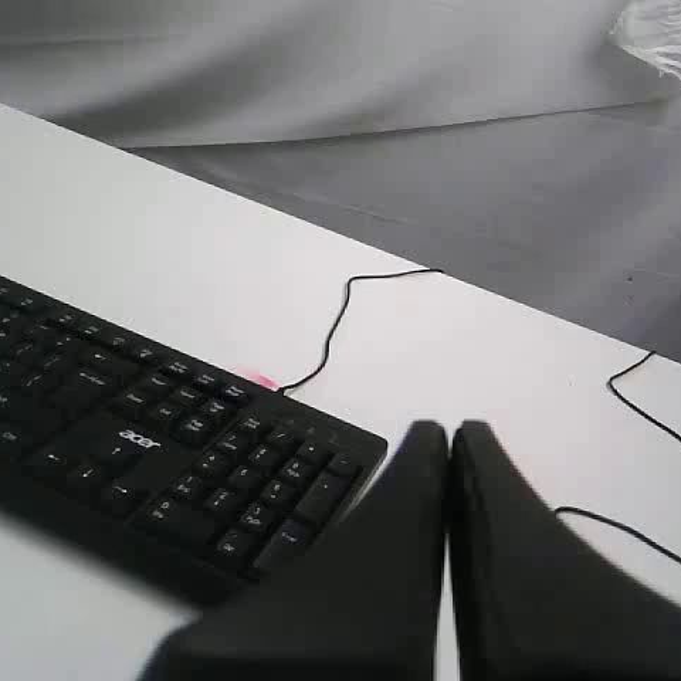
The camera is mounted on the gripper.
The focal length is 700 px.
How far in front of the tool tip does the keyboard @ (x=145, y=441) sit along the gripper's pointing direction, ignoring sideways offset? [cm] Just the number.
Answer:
22.2
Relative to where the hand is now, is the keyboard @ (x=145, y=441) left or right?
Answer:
left
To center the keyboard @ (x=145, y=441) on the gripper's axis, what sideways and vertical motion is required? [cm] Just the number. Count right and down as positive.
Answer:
(-15.3, 11.8)
